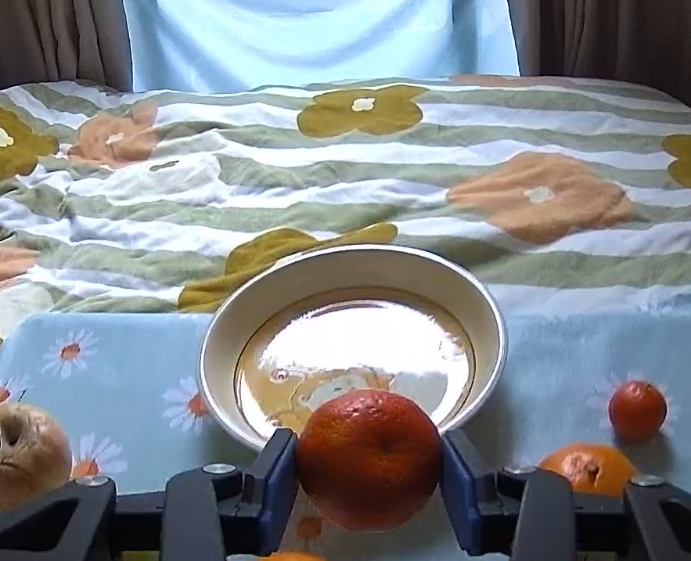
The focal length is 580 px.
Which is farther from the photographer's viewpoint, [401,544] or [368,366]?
[368,366]

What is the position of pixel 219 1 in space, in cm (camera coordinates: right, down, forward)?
(-36.9, -81.4, 153.4)

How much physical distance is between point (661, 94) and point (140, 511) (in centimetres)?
148.6

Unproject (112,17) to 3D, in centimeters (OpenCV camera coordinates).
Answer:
(-69.2, -78.3, 150.7)

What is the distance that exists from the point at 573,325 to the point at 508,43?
1.365 m

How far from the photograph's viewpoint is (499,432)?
340mm

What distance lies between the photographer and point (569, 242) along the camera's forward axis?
2.556ft

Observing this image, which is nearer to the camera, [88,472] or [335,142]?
[88,472]

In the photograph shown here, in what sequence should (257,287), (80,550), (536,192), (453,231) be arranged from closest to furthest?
(80,550), (257,287), (453,231), (536,192)

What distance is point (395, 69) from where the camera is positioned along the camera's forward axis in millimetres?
1597

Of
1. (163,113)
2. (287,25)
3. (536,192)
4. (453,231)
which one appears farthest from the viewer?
(287,25)

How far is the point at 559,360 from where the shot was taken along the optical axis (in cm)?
38.0

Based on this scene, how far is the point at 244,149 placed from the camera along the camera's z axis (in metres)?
1.118

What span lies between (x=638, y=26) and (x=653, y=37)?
0.051 metres

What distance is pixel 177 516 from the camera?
0.081 metres

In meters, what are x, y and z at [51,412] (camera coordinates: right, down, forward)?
(-0.225, 0.098, 0.396)

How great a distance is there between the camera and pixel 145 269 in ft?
2.858

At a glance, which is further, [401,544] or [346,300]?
[346,300]

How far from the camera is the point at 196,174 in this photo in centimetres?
107.0

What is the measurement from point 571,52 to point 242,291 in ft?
4.360

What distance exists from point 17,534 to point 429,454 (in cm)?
8.6

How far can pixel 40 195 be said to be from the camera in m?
1.096

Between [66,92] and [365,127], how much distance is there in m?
0.922
